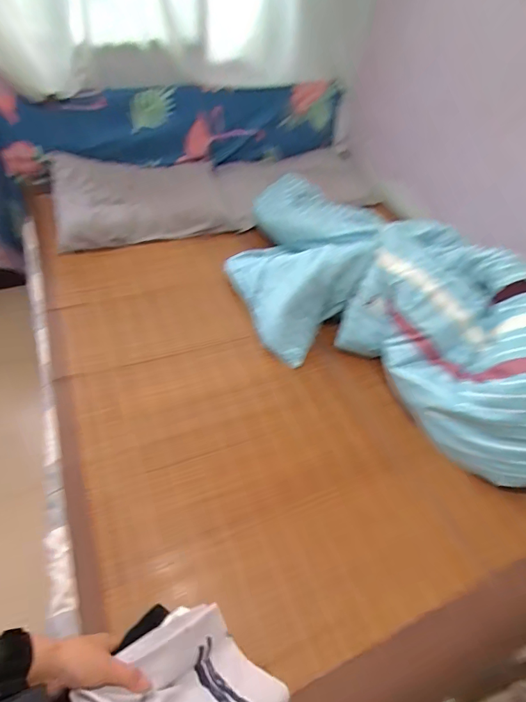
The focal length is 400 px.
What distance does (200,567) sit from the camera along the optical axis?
78.0cm

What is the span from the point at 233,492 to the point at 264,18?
1.618m

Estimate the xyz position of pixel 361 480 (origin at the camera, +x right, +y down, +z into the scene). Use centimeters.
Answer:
(23.0, 30.1, 92.2)

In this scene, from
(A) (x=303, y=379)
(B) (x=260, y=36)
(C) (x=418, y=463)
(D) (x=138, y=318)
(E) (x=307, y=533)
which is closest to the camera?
(E) (x=307, y=533)

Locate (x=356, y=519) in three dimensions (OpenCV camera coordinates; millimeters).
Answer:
(202, 364, 860)

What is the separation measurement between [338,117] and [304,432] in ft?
5.663

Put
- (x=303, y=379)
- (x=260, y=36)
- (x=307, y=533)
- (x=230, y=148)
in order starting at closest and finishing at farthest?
1. (x=307, y=533)
2. (x=303, y=379)
3. (x=260, y=36)
4. (x=230, y=148)

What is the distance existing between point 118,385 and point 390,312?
767 mm

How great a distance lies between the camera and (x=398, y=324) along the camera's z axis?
107.3 centimetres

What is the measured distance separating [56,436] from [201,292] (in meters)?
0.659

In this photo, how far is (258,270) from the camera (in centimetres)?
132.6

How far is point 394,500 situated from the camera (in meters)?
0.892

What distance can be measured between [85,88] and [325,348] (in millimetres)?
1241

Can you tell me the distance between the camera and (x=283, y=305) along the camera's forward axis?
1187 mm

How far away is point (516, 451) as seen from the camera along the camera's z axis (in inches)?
34.61

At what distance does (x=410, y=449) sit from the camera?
38.90 inches

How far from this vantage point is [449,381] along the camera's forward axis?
0.971m

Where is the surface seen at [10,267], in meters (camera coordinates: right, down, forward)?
(-1.234, -0.408, 1.938)

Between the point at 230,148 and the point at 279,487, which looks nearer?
the point at 279,487

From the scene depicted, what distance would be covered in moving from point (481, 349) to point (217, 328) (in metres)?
0.744

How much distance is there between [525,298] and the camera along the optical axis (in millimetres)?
954

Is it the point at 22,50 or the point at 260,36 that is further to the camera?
the point at 260,36
